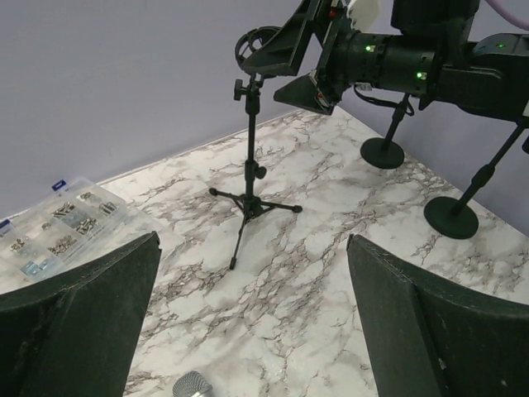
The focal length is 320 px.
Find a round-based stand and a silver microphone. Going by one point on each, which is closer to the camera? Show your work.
Round-based stand: at (461, 227), depth ≈ 66.7 cm
Silver microphone: at (190, 380), depth ≈ 41.8 cm
Compare the depths: 41.8 < 66.7
Closer to the camera: silver microphone
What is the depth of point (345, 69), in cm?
36.1
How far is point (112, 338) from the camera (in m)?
0.106
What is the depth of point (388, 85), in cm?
34.6
